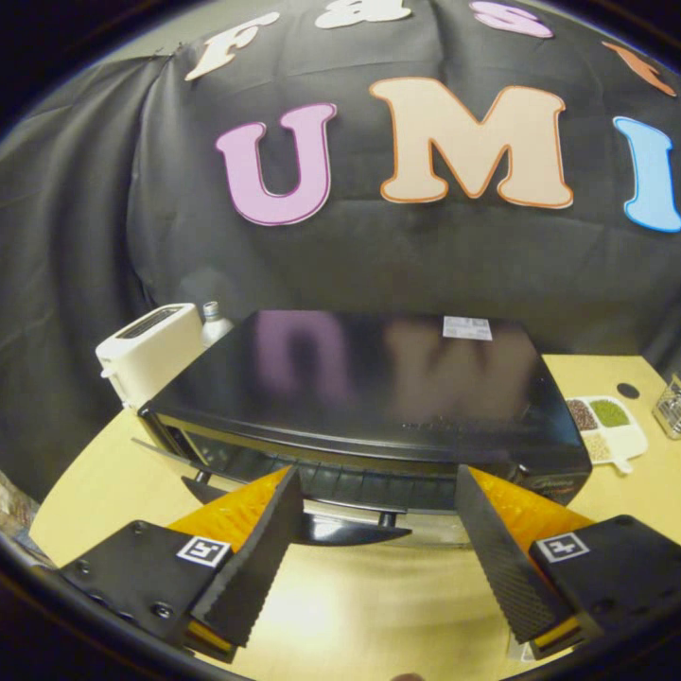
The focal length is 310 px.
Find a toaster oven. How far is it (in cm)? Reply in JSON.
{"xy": [377, 398], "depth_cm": 20.7}
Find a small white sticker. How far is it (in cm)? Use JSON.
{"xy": [466, 327], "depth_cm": 29.9}
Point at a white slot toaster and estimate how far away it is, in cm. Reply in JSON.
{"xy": [149, 349], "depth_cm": 40.5}
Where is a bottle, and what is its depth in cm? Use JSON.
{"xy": [214, 324], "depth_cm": 42.8}
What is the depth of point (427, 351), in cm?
26.0
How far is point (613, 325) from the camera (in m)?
0.564
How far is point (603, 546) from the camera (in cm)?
5.3
